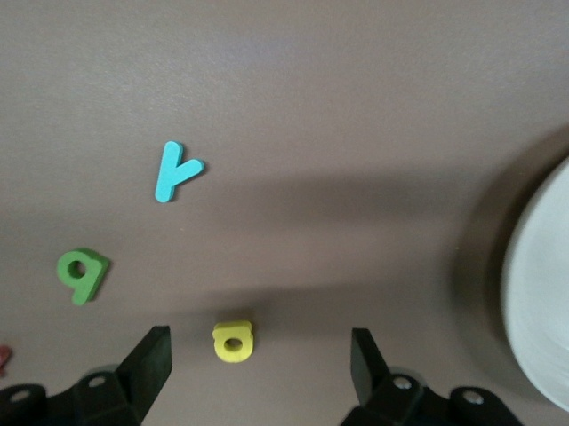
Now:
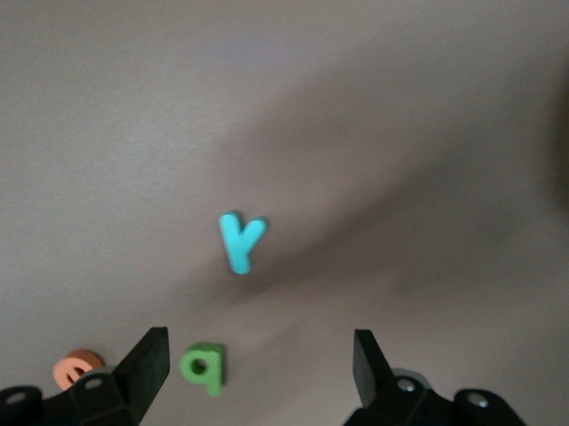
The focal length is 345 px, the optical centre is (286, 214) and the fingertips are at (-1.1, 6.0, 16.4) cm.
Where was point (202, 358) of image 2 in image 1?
[84, 263]
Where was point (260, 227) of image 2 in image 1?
[197, 168]
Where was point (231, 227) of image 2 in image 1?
[173, 156]
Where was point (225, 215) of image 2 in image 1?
[173, 142]
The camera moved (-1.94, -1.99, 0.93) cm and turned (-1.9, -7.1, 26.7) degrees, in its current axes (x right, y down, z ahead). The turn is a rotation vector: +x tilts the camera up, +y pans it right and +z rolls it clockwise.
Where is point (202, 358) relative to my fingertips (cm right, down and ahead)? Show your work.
Match in image 1: (84, 263)
Lens distortion: small
Corrected for the turn = (84, 263) rotated by (1.9, 7.1, -26.7) degrees = (175, 320)
Shift in y = 320 − 358 = -38 px
Pixels from centre = 320 − 214 = 106 px
Depth = (focal length × move down − pixels from centre × move ahead) ÷ shift = (345 × (-1.99) − 106 × 0.93) ÷ (-38) = (-686.55 − 98.58) ÷ (-38) = -785.13 ÷ (-38) = 20.7 cm
Right of the camera = (x − centre x) × depth ÷ focal length = (202 − 286) × 20.7 ÷ 345 = -5.0 cm
Down from the camera = (y − centre y) × depth ÷ focal length = (358 − 214) × 20.7 ÷ 345 = 8.6 cm
From the fingertips = (right, down, depth) − fingertips = (-5.0, 8.6, 20.7) − (-1.1, 6.0, 16.4) = (-3.9, 2.6, 4.3) cm
Between the fingers? no
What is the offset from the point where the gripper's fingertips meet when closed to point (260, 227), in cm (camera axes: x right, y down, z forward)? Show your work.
Match in image 1: (197, 168)
Lens distortion: small
Corrected for the turn = (197, 168) rotated by (1.9, 7.1, -26.7) degrees = (226, 192)
Shift in y = 192 − 227 = -35 px
Pixels from centre = 192 − 214 = -22 px
Depth = (focal length × move down − pixels from centre × move ahead) ÷ shift = (345 × (-1.99) − (-22) × 0.93) ÷ (-35) = (-686.55 − (-20.46)) ÷ (-35) = -666.09 ÷ (-35) = 19.0 cm
Right of the camera = (x − centre x) × depth ÷ focal length = (260 − 286) × 19.0 ÷ 345 = -1.4 cm
Down from the camera = (y − centre y) × depth ÷ focal length = (227 − 214) × 19.0 ÷ 345 = 0.7 cm
From the fingertips = (right, down, depth) − fingertips = (-1.4, 0.7, 19.0) − (-1.1, 6.0, 16.4) = (-0.3, -5.3, 2.6) cm
Between the fingers? no
